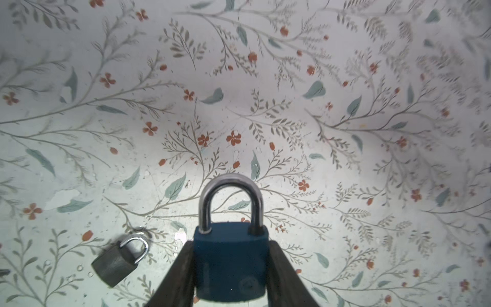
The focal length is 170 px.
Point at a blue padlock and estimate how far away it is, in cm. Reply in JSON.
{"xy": [232, 246], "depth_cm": 8.0}
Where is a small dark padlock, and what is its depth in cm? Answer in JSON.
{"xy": [113, 265], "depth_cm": 16.7}
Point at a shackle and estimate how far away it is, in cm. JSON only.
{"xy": [236, 180], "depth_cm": 8.2}
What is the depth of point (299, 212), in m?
0.216
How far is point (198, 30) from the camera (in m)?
0.196
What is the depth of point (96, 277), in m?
0.177
